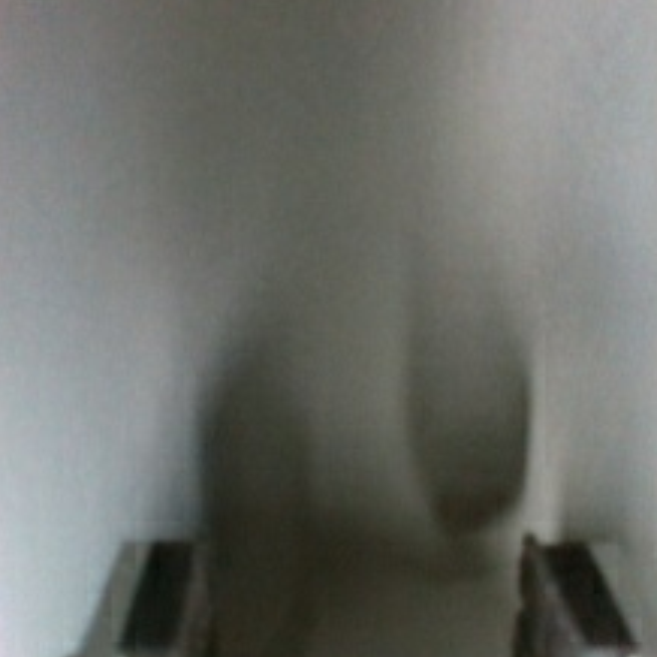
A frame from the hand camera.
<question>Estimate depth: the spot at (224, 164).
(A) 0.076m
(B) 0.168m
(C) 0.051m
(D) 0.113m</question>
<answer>A</answer>
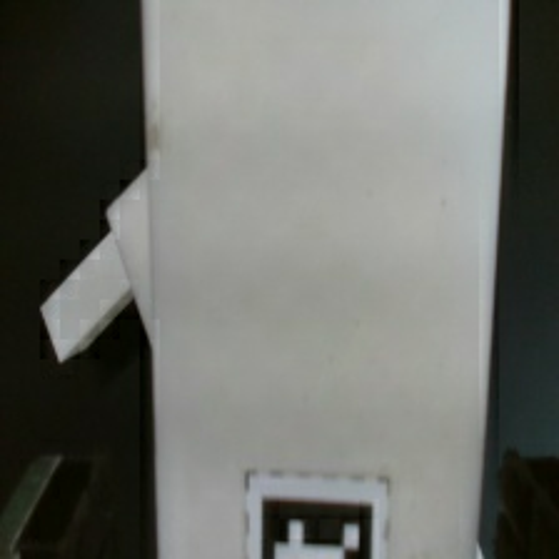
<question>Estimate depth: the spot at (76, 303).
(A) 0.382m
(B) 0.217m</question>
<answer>B</answer>
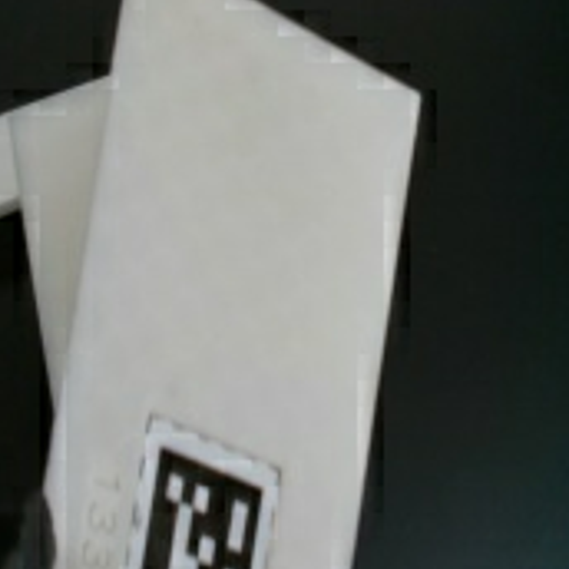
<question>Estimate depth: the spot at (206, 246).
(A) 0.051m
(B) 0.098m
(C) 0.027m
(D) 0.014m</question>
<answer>B</answer>
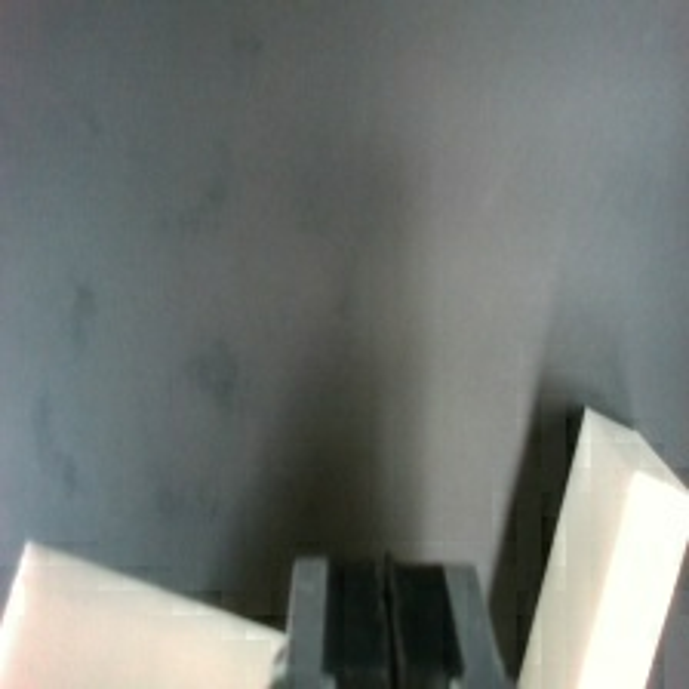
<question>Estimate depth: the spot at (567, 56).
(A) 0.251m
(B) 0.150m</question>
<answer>B</answer>
